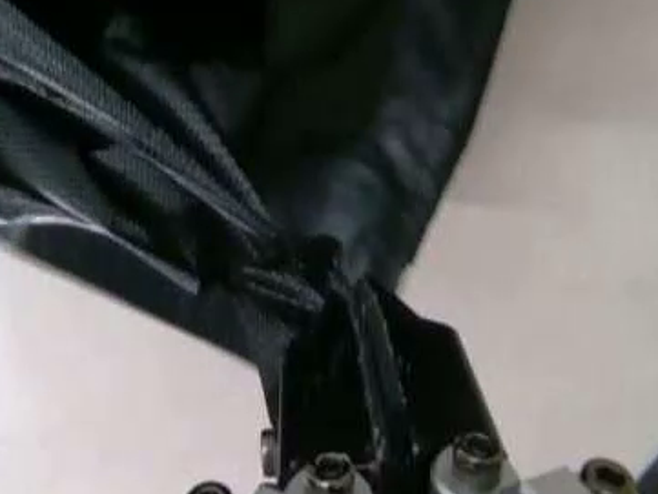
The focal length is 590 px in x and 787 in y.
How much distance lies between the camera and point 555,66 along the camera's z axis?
0.373 meters

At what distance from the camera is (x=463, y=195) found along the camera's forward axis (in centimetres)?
42.3

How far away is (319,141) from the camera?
1.020 ft

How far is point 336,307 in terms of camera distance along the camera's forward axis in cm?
13.2

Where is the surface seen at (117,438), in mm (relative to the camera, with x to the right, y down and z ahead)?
(-205, 139, 552)

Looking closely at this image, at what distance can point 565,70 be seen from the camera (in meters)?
0.375

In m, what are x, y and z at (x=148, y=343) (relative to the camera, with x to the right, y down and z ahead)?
(-0.150, 0.060, 0.479)

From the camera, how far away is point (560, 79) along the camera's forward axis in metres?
0.378

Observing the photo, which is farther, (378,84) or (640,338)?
(640,338)

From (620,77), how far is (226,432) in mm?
394

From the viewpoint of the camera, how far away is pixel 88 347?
47.8 centimetres

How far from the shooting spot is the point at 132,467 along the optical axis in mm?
581

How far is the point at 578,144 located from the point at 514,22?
9.1cm

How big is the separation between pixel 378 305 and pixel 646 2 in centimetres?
30.4

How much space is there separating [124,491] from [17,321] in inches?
8.57

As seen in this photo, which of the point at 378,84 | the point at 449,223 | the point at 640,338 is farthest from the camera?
the point at 640,338

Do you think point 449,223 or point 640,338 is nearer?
point 449,223

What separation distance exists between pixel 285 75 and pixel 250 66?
0.018m

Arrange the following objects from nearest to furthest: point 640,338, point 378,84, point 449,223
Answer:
point 378,84 < point 449,223 < point 640,338

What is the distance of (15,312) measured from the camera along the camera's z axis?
0.446 meters

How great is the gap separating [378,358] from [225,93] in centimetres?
20.3

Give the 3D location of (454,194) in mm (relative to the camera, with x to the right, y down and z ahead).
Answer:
(87, -27, 420)

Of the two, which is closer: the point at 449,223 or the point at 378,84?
the point at 378,84
